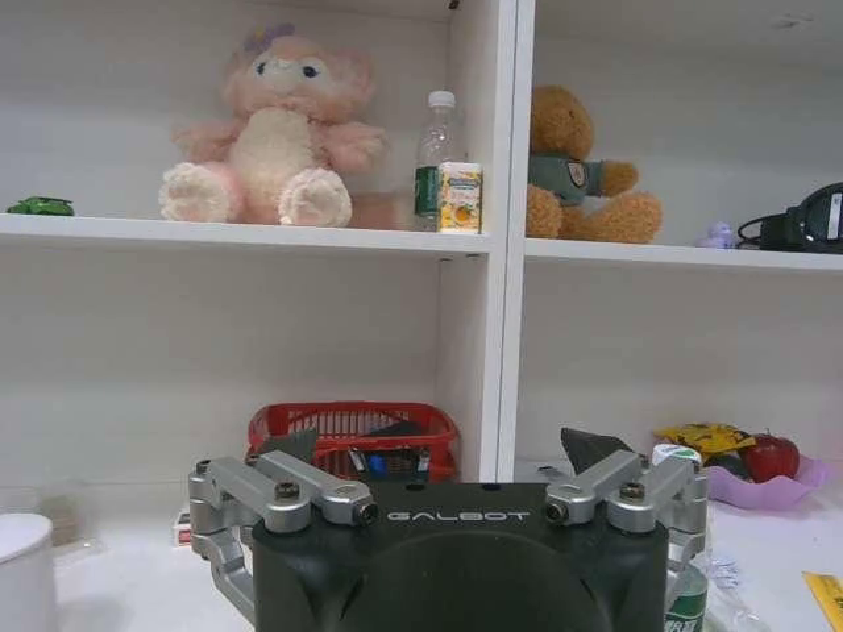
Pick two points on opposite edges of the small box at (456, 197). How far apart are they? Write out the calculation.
Actual span ~ 4.6 cm
Edges: (439, 197), (482, 198)
Span in pixels = sqrt((482 - 439)**2 + (198 - 197)**2) = 43 px
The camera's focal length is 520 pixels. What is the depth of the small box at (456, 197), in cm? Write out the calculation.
Depth = focal length * actual span / span in pixels = 520 * 4.6 / 43 = 55.6 cm
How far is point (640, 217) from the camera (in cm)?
59.8
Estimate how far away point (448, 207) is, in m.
0.560
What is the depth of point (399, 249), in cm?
52.8
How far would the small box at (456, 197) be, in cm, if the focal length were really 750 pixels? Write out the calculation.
Depth = focal length * actual span / span in pixels = 750 * 4.6 / 43 = 80.2 cm
